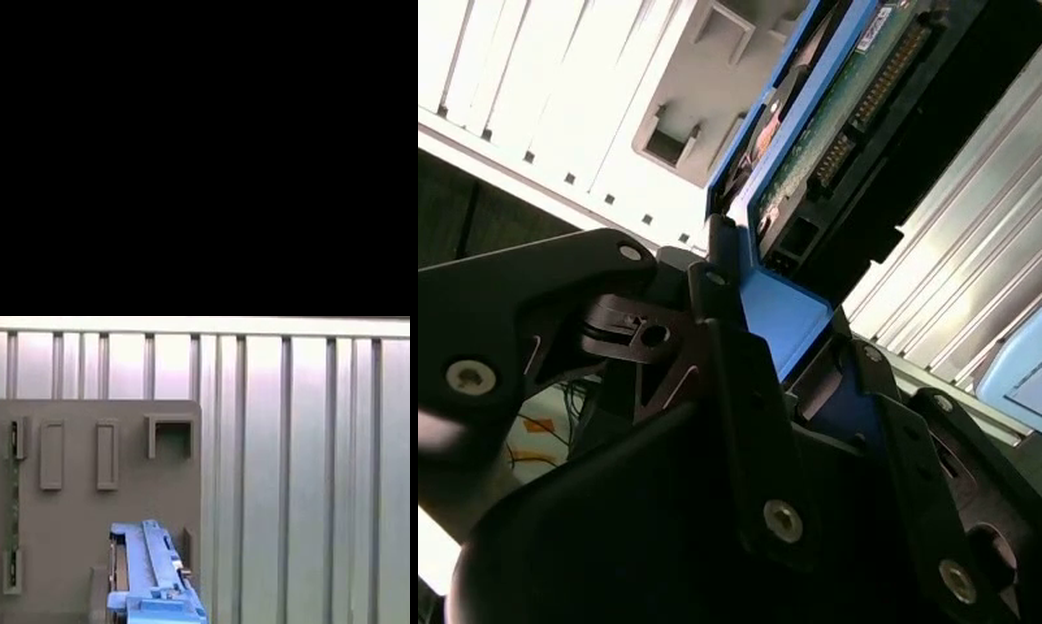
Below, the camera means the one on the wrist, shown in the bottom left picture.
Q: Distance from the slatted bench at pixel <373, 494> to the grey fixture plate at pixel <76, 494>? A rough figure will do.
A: 26 cm.
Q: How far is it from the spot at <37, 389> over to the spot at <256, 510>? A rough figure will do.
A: 22 cm.
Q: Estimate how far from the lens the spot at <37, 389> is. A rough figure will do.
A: 47 cm.
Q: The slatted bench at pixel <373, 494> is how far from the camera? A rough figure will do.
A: 52 cm.
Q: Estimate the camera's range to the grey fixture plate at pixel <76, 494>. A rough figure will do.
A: 47 cm.
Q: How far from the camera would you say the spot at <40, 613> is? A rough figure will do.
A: 47 cm.
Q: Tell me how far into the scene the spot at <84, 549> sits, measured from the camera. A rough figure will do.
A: 47 cm.
